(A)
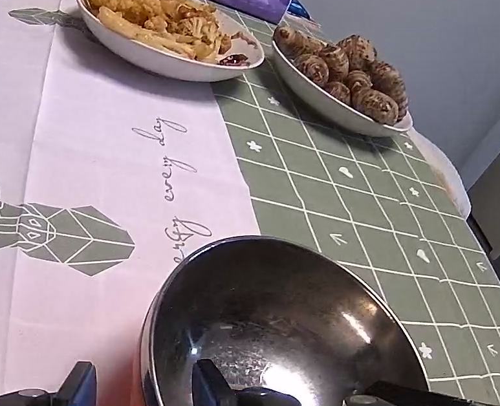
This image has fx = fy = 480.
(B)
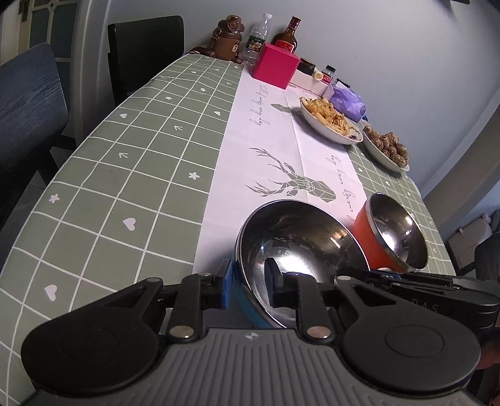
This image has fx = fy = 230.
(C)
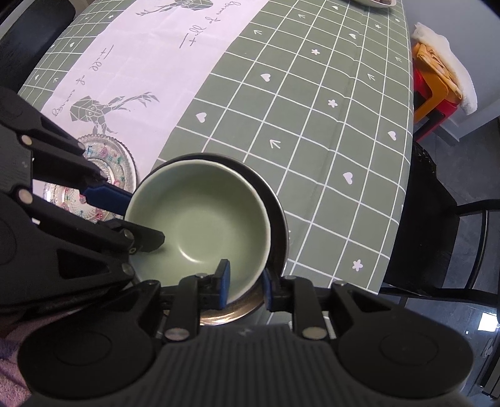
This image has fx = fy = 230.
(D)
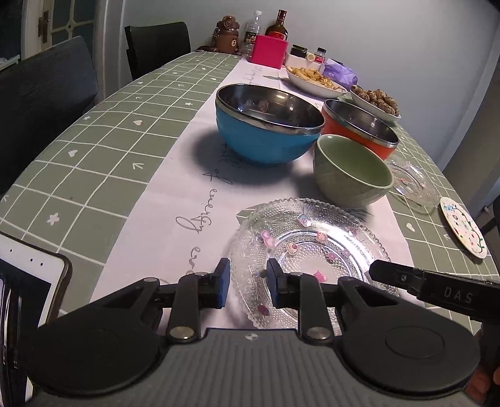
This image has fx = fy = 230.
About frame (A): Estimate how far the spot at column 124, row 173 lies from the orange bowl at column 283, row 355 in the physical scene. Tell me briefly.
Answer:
Straight line: 6.5 inches.
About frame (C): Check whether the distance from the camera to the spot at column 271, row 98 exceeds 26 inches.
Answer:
no
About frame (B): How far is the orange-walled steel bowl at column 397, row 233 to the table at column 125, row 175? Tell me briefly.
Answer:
My estimate is 15.4 inches.
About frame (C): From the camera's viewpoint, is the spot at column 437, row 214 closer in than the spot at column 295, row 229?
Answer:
no
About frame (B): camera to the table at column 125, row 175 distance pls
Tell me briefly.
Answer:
The table at column 125, row 175 sits about 9.9 inches away.
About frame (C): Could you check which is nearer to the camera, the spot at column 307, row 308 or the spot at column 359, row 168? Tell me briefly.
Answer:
I'd say the spot at column 307, row 308.
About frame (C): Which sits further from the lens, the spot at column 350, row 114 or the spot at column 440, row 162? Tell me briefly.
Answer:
The spot at column 440, row 162.
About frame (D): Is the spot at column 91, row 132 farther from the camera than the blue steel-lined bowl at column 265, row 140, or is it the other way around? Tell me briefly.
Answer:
Looks like the spot at column 91, row 132.
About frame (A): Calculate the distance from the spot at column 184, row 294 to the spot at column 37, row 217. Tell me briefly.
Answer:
Straight line: 4.5 inches.
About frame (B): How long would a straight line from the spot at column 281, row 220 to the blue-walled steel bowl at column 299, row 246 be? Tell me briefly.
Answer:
~1.4 inches
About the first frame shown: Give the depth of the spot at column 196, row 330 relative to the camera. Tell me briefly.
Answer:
7.7 inches, roughly.
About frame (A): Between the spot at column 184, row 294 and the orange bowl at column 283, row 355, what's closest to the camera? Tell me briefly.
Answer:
The spot at column 184, row 294 is closer to the camera.
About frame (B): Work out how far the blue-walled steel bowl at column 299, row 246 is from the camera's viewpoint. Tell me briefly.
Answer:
Its depth is about 9.3 inches.
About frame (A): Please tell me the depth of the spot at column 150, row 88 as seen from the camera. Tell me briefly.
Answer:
Close to 16.0 inches.
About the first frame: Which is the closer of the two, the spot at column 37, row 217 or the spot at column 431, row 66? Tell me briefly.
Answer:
The spot at column 37, row 217.
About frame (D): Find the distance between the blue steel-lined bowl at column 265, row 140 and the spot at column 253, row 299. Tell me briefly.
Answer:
Straight line: 5.8 inches.
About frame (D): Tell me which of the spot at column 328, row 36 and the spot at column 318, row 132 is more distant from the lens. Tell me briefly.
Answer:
The spot at column 328, row 36 is deeper.
